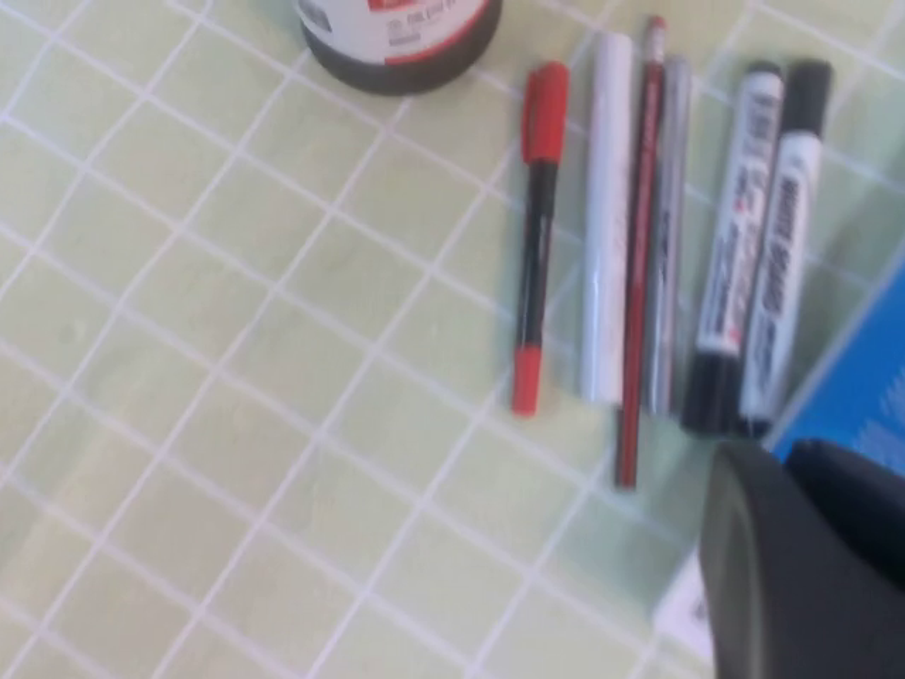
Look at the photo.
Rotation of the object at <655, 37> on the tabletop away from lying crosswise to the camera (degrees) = 85
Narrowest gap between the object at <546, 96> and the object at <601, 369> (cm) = 1.0
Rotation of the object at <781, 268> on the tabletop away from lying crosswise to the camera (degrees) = 79
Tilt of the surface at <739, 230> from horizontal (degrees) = 35
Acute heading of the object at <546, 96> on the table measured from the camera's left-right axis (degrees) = 84
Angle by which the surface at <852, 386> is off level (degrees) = 0
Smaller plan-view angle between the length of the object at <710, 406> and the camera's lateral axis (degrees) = 79
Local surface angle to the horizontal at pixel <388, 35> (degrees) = 88
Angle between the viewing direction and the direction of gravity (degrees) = 11
